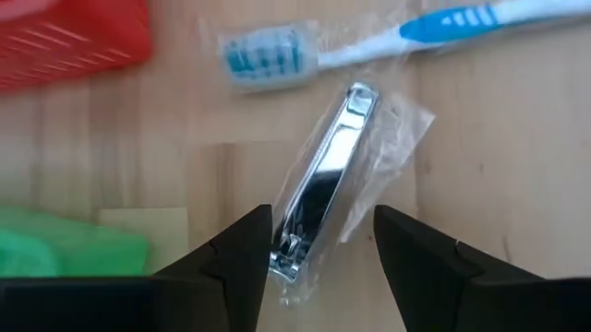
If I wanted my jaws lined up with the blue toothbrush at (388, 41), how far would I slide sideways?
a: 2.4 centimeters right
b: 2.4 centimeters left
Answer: a
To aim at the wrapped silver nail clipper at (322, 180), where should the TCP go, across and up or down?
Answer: 0.1 centimeters left, 1.3 centimeters up
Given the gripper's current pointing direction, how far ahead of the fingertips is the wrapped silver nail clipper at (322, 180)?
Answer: 0.8 centimeters
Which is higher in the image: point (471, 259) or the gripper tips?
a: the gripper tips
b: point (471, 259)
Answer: a
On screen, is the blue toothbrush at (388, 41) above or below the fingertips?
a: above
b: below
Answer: a
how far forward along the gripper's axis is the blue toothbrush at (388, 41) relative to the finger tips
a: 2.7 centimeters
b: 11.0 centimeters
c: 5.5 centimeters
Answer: a
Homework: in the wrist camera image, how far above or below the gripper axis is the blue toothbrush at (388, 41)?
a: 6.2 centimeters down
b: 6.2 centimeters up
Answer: b
